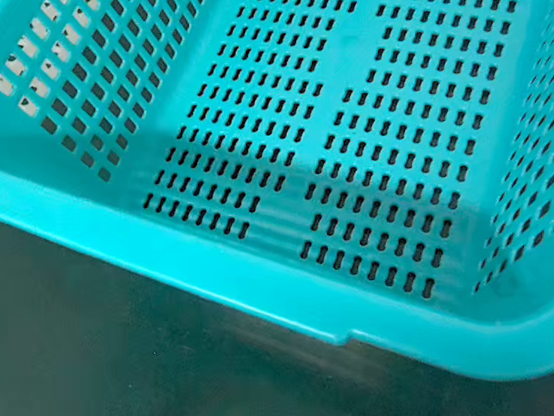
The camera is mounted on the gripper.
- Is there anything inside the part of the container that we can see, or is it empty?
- The visible part of it is empty.
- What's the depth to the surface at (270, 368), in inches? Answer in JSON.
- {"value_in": 9.4}
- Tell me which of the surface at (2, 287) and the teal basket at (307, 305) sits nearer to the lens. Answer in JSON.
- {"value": "teal basket at (307, 305)"}
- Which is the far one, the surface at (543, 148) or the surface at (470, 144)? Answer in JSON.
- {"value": "surface at (470, 144)"}
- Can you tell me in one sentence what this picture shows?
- A turquoise plastic basket with rows of small holes sits on a dark green surface.
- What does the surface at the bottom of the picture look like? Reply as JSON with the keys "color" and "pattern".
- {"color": "dark green", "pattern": "plain"}
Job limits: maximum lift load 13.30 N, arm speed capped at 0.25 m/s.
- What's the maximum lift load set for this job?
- 13.30 N
